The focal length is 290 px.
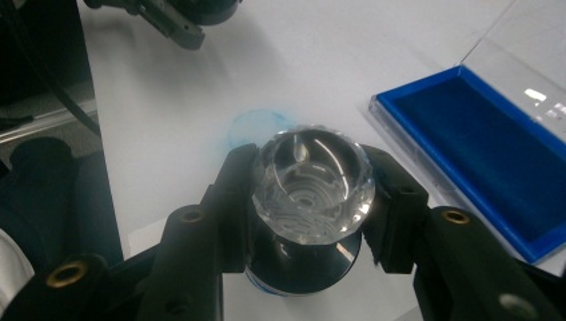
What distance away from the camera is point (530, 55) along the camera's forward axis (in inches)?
10.37

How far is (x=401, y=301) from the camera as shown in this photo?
0.148 meters

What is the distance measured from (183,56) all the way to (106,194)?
5.31 inches

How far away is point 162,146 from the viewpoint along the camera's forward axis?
204 mm

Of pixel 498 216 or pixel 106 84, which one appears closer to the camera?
pixel 498 216

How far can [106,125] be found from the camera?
0.215m

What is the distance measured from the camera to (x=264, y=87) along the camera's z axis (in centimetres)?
23.8

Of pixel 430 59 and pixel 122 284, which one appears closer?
pixel 122 284

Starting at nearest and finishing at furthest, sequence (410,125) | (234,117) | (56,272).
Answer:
(56,272), (410,125), (234,117)

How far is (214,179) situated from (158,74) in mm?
121

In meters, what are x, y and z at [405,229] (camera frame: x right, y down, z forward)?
(0.032, 0.018, 0.075)

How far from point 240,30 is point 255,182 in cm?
24.3

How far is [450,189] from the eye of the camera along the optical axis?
17.5 cm

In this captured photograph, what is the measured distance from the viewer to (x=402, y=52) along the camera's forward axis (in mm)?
265

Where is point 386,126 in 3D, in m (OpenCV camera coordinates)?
(0.076, -0.025, 0.211)

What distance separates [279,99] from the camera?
9.07 inches

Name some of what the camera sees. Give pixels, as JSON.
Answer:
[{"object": "round stamp", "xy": [314, 194]}]

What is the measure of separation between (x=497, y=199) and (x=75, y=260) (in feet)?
0.644
